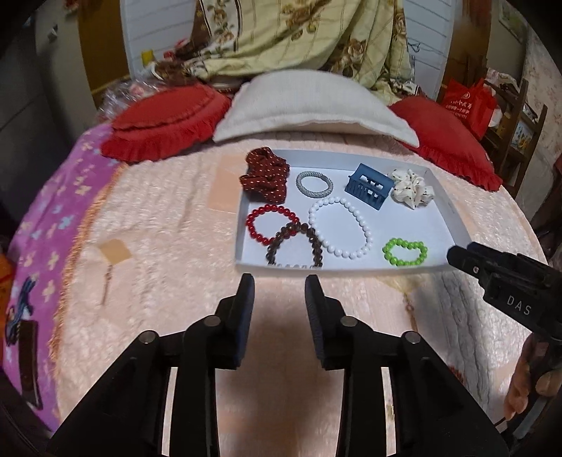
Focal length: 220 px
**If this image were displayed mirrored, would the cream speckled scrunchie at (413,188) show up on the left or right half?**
Left

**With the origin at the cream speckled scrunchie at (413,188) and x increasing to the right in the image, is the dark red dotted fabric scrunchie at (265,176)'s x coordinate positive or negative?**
Negative

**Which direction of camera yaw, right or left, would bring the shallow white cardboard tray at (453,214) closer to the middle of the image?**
Right

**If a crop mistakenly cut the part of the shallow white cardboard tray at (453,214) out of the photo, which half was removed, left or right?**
Right

